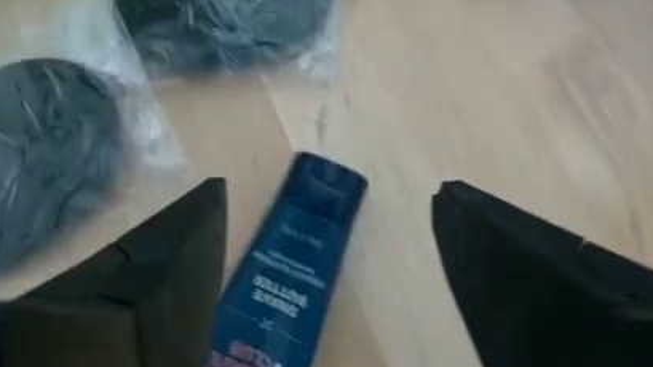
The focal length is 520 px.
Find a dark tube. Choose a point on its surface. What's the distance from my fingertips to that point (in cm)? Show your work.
Where the fingertips would meet: pixel (329, 199), depth ≈ 10.9 cm
Dark tube: pixel (283, 280), depth ≈ 16.8 cm
Ahead = object depth - fingertip depth = 16.8 - 10.9 = 5.9 cm
Right of the fingertips ≈ -0.9 cm
Down from the fingertips ≈ 3.6 cm
Straight-line distance = sqrt(ahead^2 + right^2 + down^2) = sqrt(5.9^2 + (-0.9)^2 + 3.6^2) = 7.0 cm
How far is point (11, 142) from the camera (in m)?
0.201
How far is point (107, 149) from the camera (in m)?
0.203
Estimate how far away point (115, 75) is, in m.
0.218
